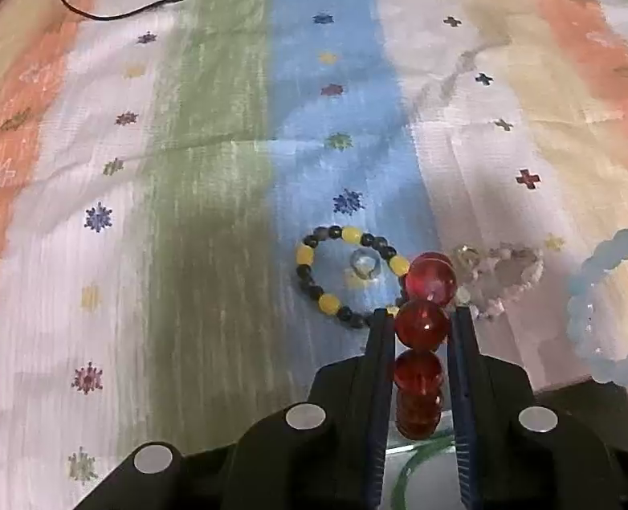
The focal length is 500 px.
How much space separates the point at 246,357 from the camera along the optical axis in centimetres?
29.6

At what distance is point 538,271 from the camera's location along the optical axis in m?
0.315

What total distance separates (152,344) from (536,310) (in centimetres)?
24.9

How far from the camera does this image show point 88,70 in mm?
441

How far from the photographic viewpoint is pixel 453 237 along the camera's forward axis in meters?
0.334

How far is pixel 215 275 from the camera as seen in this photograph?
0.325m

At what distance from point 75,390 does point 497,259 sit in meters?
0.295

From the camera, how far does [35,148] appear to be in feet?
1.285

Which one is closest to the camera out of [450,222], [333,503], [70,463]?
[333,503]

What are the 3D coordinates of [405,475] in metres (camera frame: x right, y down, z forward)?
(0.046, 0.124, 0.254)

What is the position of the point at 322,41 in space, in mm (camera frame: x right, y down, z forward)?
(2, -206, 450)

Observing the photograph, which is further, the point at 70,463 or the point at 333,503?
the point at 70,463

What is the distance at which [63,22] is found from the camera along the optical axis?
0.488 metres

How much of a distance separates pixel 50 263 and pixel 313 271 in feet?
0.639

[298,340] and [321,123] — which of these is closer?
[298,340]

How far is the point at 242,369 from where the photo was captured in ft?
0.955

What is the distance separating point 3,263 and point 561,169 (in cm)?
44.9
